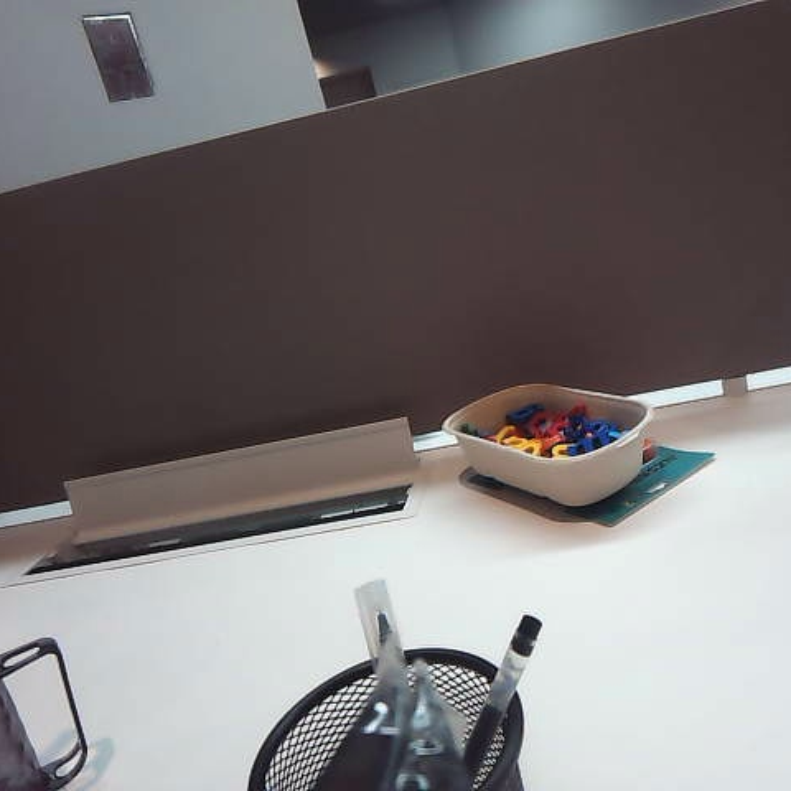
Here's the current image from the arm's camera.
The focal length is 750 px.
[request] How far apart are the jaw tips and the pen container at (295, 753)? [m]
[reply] 0.193
